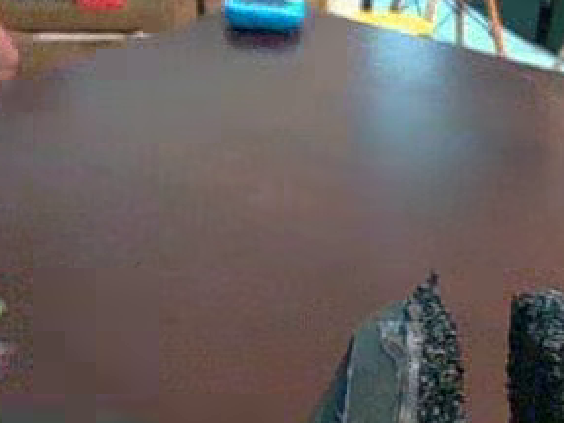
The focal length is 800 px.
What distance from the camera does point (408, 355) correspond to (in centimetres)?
8.4

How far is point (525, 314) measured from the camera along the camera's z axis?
91mm

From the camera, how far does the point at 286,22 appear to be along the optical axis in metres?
0.788

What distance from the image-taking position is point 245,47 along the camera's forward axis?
76.7 centimetres

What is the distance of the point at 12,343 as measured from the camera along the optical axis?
1.154 feet
